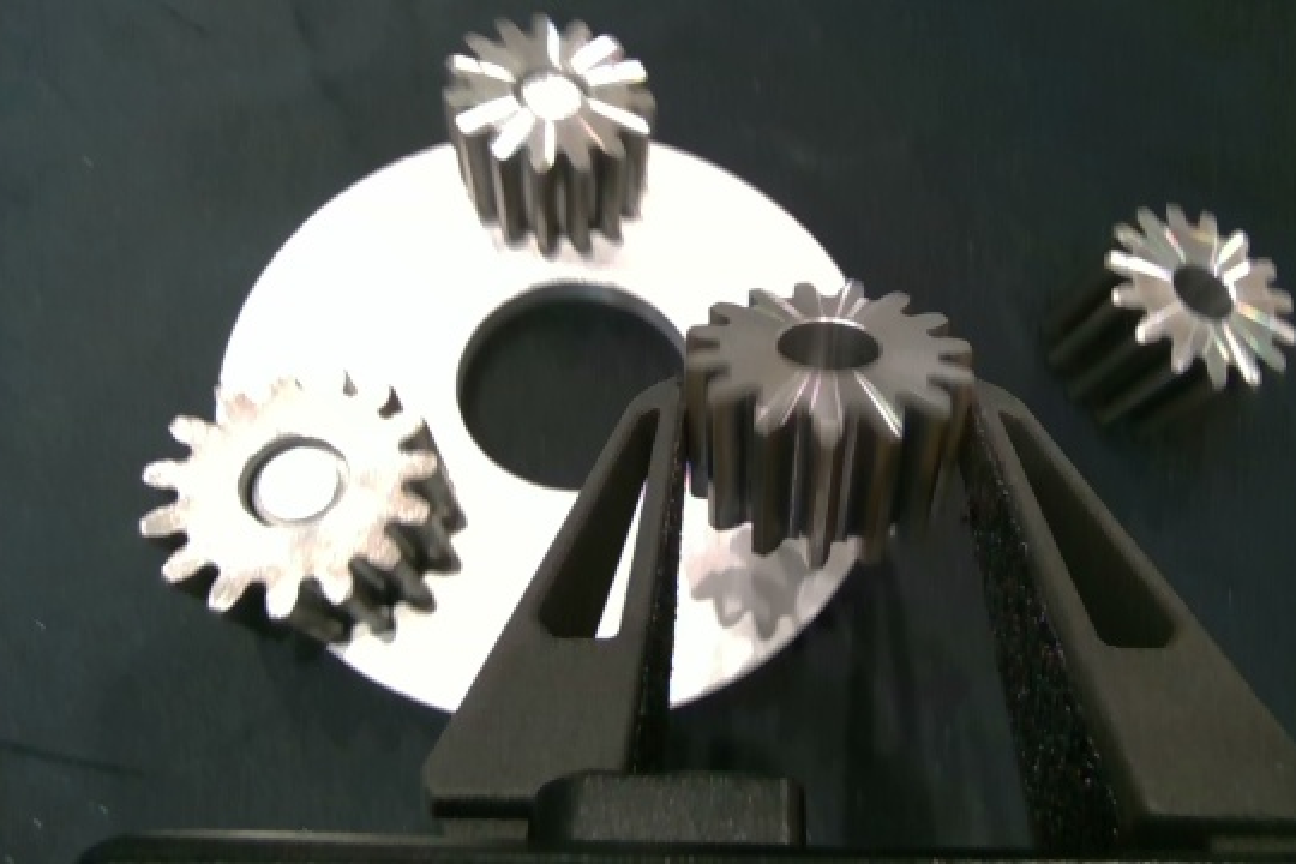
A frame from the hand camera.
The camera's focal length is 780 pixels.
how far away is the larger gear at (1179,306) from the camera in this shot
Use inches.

7.0 inches

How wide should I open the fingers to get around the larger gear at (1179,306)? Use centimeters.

5.4 centimeters

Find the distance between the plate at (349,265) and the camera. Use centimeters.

16.4 centimeters

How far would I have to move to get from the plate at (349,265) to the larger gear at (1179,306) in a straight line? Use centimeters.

18.5 centimeters

